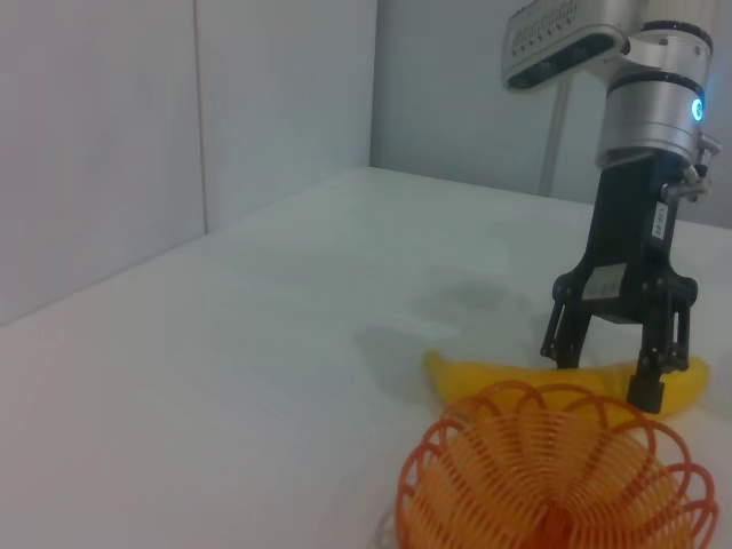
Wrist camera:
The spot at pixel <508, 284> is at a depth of 62 centimeters.
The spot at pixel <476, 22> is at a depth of 87 centimeters.
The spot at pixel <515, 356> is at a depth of 50 centimeters.
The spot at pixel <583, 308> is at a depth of 43 centimeters.
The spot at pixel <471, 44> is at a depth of 88 centimeters.
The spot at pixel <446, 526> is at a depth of 31 centimeters.
